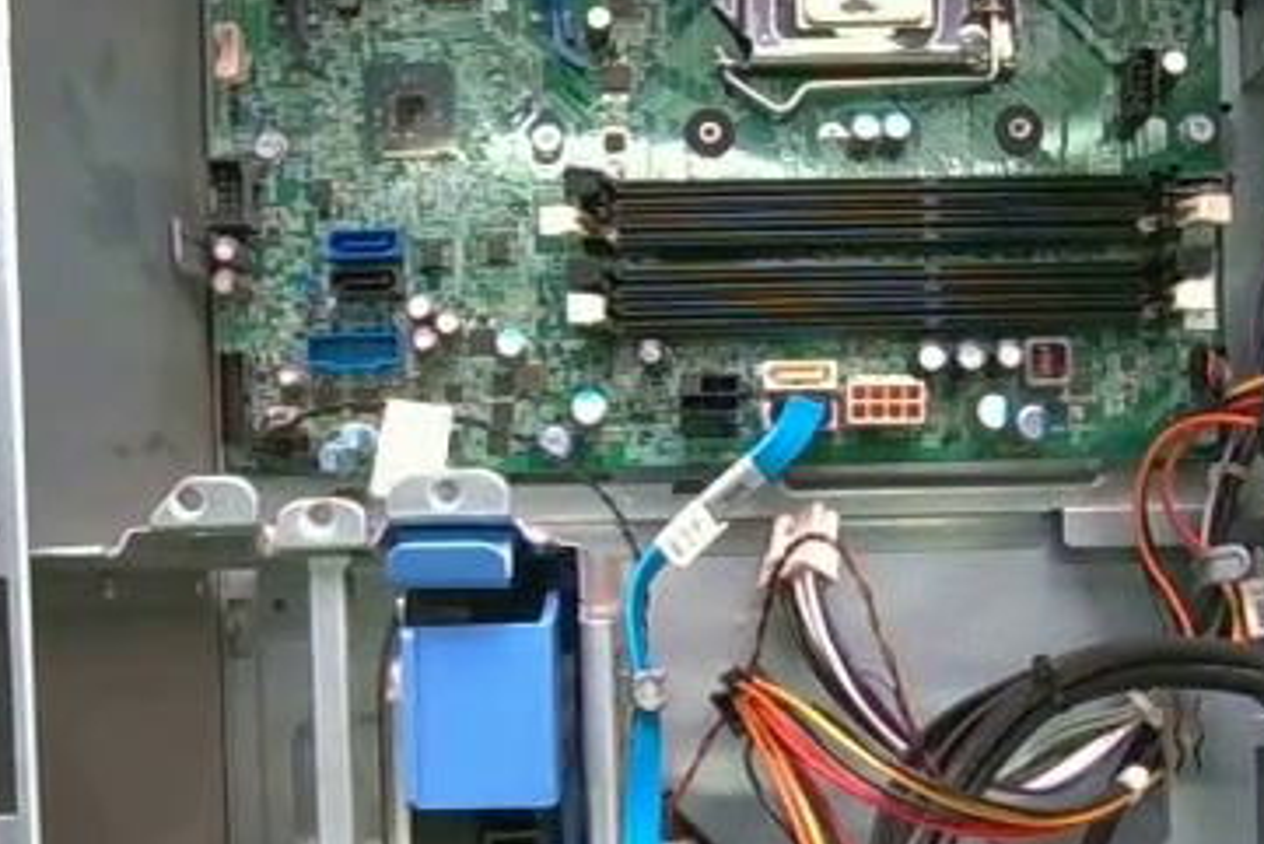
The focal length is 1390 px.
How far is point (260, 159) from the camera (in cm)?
33.5
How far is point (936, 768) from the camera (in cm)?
30.4
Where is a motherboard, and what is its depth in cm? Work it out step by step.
Location: (667, 92)
Edge pixels: (211, 117), (1220, 117)
Span in pixels = 1220 - 211 = 1009 px
Real span ≈ 24.8 cm
Distance from the camera = focal length · real span / span in pixels = 1390 · 24.8 / 1009 = 34.2 cm
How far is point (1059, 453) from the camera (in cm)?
34.5
